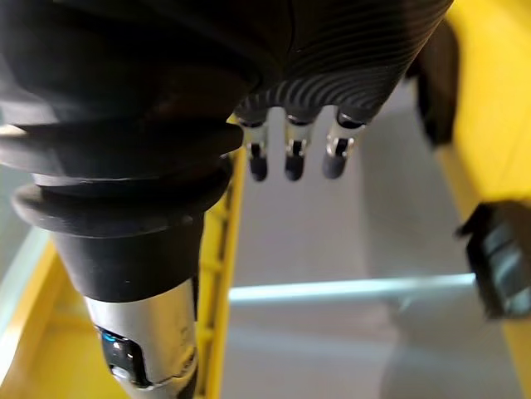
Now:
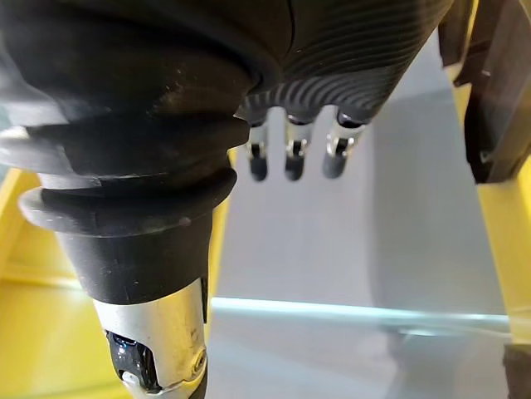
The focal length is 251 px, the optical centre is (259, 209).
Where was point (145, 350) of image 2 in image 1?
on the gripper
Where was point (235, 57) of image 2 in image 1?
on the gripper
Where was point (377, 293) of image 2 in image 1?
[374, 269]
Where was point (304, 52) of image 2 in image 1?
on the gripper
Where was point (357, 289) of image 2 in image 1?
[356, 268]
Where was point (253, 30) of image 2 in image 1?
on the gripper
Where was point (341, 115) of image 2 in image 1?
on the gripper
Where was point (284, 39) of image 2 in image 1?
on the gripper
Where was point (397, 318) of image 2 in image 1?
[394, 289]
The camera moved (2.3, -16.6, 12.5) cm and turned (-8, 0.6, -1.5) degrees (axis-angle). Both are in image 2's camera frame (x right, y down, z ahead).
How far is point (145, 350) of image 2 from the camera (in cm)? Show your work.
Match in image 1: it moves with the camera, so can't triangulate
Depth ~ 7.9 cm
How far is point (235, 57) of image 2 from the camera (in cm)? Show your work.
Match in image 1: it moves with the camera, so can't triangulate
Depth ~ 5.5 cm
